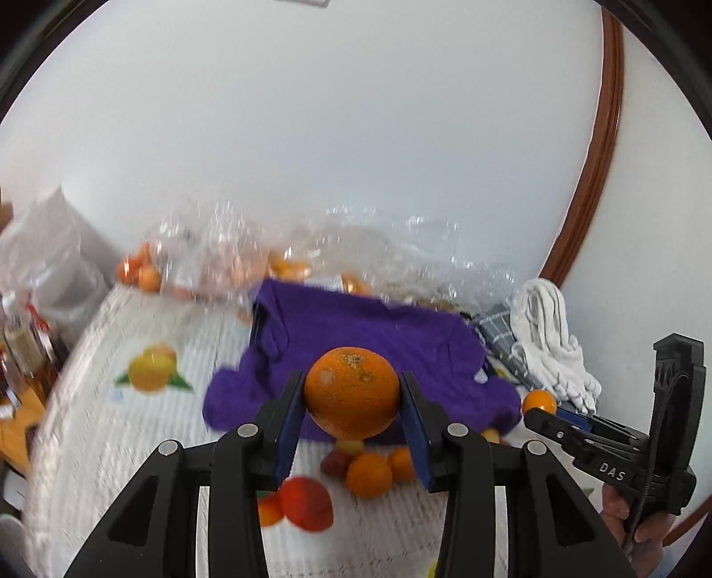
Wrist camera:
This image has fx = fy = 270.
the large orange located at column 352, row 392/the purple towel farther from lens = purple towel
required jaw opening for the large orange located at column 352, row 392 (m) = 0.038
